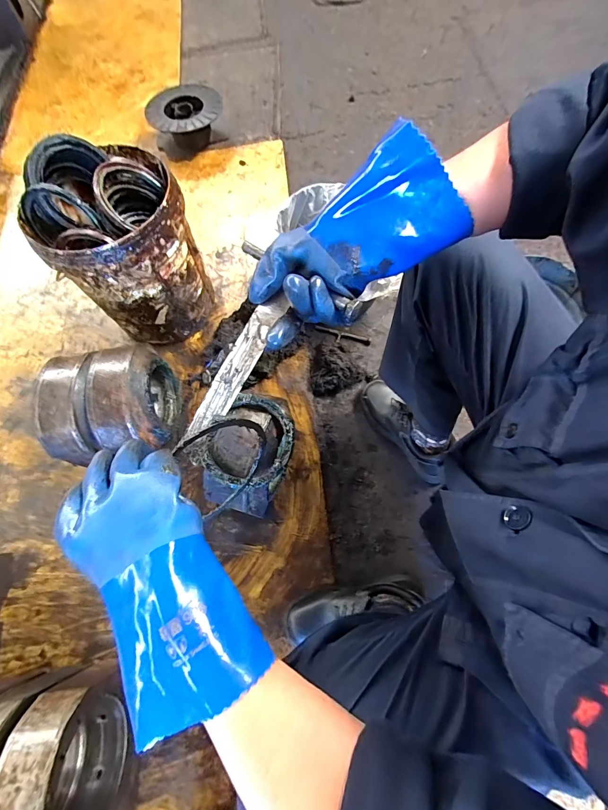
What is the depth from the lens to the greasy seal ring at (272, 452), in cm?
56.0
